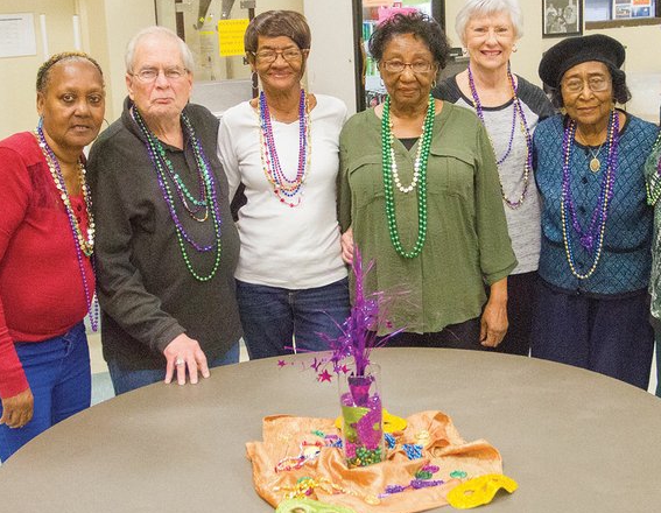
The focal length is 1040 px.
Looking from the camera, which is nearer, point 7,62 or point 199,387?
point 199,387

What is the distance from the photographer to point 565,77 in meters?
2.75

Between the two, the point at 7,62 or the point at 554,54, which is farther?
the point at 7,62

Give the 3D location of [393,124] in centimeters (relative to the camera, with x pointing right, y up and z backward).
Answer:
(17, 36, -281)

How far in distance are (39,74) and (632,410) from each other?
1559 mm

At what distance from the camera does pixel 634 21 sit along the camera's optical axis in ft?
27.6

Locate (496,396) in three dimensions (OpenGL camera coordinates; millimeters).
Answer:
(364, -309, -2259)

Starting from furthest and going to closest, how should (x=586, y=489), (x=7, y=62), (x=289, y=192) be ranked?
1. (x=7, y=62)
2. (x=289, y=192)
3. (x=586, y=489)

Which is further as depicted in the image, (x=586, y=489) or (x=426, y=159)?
(x=426, y=159)

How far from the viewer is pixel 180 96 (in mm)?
2624

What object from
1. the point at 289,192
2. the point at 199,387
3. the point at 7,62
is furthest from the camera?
the point at 7,62

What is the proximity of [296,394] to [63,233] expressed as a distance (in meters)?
0.67

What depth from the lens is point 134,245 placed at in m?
2.62

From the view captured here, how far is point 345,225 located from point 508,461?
1123 mm

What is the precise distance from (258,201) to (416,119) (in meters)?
0.49

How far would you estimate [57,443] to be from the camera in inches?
84.1

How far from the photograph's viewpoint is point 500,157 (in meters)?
2.97

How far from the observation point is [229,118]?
2931 mm

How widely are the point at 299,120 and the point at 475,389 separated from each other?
1006mm

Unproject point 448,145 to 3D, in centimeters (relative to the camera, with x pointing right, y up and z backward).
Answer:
(31, 30, -275)

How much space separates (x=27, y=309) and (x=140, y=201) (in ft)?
1.24

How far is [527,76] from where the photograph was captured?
703 cm

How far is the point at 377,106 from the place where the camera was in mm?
2910
